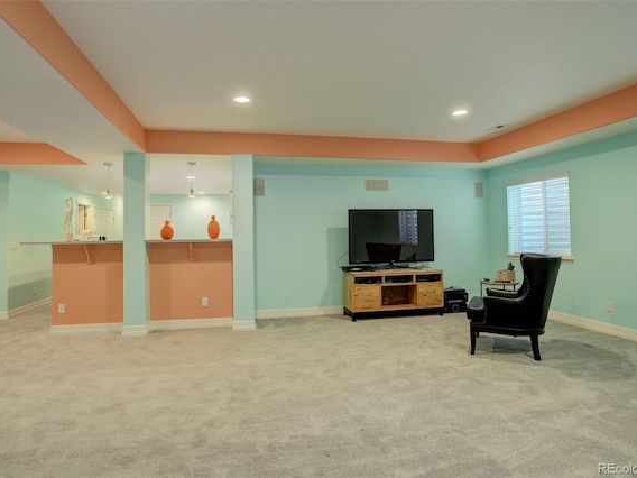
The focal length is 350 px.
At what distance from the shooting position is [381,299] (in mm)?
5258

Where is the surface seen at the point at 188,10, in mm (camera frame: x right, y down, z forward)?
(-796, -1401, 2153)

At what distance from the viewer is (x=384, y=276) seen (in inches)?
201

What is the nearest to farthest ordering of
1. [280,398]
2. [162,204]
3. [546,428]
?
[546,428] → [280,398] → [162,204]

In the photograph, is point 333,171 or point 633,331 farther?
point 333,171

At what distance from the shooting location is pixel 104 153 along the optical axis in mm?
4420

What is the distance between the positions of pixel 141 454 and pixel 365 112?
3.68 metres

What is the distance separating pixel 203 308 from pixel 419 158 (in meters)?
3.76

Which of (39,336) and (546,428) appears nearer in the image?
(546,428)

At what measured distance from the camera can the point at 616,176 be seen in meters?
4.15

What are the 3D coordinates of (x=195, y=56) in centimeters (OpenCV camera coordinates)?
(-95, -140, 270)

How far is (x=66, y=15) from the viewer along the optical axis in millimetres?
2148

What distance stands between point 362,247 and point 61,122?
390 cm

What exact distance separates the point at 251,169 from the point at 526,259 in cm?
329

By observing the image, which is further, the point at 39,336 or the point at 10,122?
the point at 39,336

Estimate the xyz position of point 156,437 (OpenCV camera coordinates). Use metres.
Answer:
(-0.97, 1.19, 2.10)

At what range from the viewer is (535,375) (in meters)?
3.00

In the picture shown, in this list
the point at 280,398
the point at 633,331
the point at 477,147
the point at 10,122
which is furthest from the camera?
the point at 477,147

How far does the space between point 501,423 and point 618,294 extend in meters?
3.04

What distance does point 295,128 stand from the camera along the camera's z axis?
4522mm

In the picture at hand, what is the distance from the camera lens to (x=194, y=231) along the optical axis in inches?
366

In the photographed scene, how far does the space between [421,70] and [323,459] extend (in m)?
2.97

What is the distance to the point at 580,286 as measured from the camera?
4582 mm
